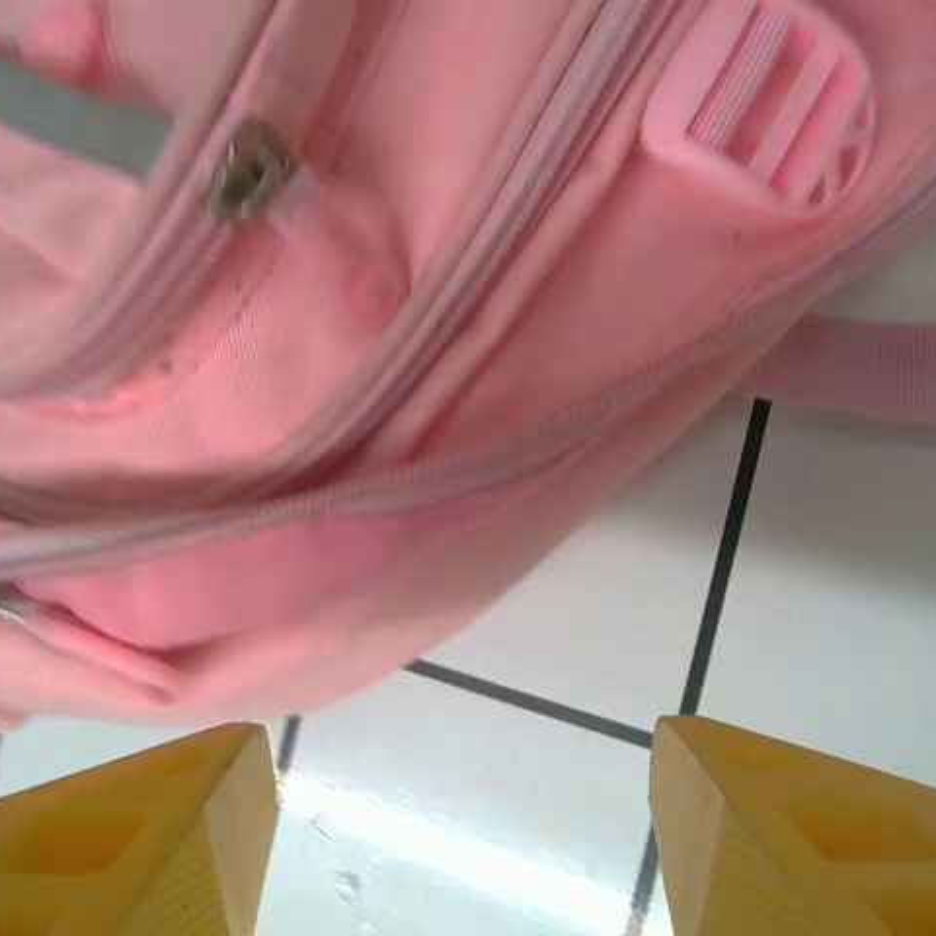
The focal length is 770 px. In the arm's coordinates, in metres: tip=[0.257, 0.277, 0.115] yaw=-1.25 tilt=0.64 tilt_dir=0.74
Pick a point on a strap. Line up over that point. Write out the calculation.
Strap: pixel (913, 371)
Going straight down, the gripper lands at: (582, 657)
Error right in the image ≈ 0.077 m
Error up in the image ≈ 0.065 m
Image right, in the arm's axes = (cos(yaw), sin(yaw)) = (cos(-1.25), sin(-1.25)) = (0.315, -0.949)
Image up, in the arm's axes = (-sin(yaw), cos(yaw)) = (0.949, 0.315)
Move = error right × image right + error up × image up = 0.077 × (0.315, -0.949) + 0.065 × (0.949, 0.315) = (0.086, -0.053) m
New position = tip + move = (0.257, 0.277) + (0.086, -0.053) = (0.343, 0.224) m
Distance to move = √(0.086² + (-0.053)²) = 0.101 m
Lined up before the move (within 0.02 m)? 0.101 ≥ 0.02, so no
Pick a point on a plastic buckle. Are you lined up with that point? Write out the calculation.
Plastic buckle: pixel (763, 108)
Going straight down, the gripper lands at: (582, 657)
Error right in the image ≈ 0.044 m
Error up in the image ≈ 0.099 m
Image right, in the arm's axes = (cos(yaw), sin(yaw)) = (cos(-1.25), sin(-1.25)) = (0.315, -0.949)
Image up, in the arm's axes = (-sin(yaw), cos(yaw)) = (0.949, 0.315)
Move = error right × image right + error up × image up = 0.044 × (0.315, -0.949) + 0.099 × (0.949, 0.315) = (0.108, -0.011) m
New position = tip + move = (0.257, 0.277) + (0.108, -0.011) = (0.365, 0.266) m
Distance to move = √(0.108² + (-0.011)²) = 0.109 m
Lined up (within 0.02 m)? 0.109 ≥ 0.02, so no
